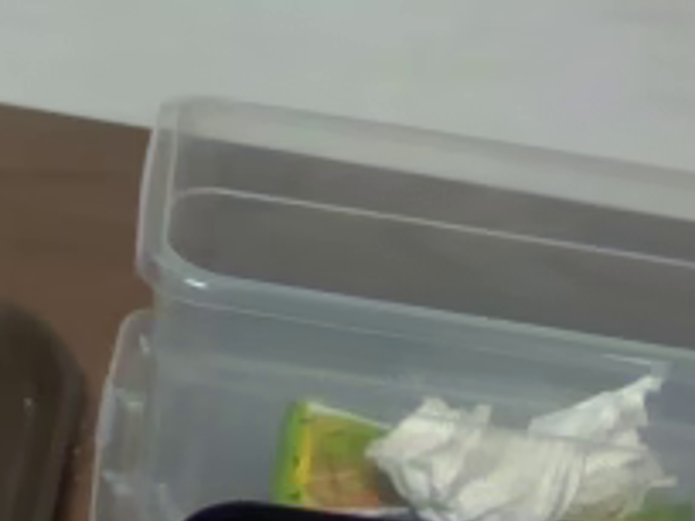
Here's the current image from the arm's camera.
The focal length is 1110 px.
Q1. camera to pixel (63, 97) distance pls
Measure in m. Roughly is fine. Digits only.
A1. 0.60

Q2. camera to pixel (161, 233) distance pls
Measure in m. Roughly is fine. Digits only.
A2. 0.29

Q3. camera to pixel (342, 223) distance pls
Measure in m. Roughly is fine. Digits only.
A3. 0.41

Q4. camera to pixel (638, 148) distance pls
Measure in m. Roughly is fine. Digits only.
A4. 0.64

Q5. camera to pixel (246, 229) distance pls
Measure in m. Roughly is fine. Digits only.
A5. 0.40

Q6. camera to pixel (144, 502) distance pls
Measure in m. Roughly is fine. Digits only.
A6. 0.34

